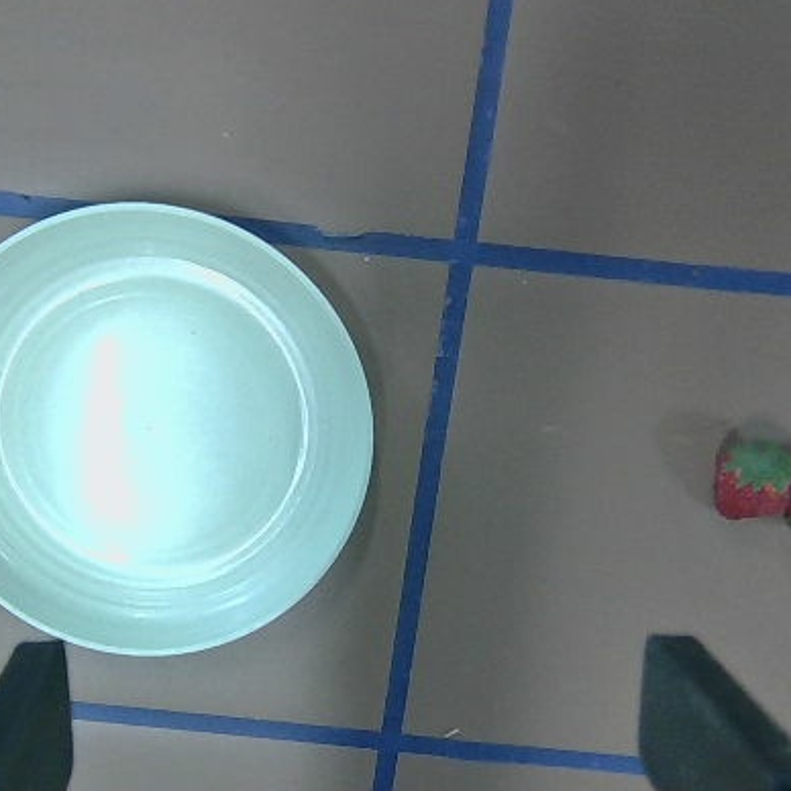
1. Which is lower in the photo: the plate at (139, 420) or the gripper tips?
The gripper tips
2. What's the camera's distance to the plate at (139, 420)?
42.2 cm
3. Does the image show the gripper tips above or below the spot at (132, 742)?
Above
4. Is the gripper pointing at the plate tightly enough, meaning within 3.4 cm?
No
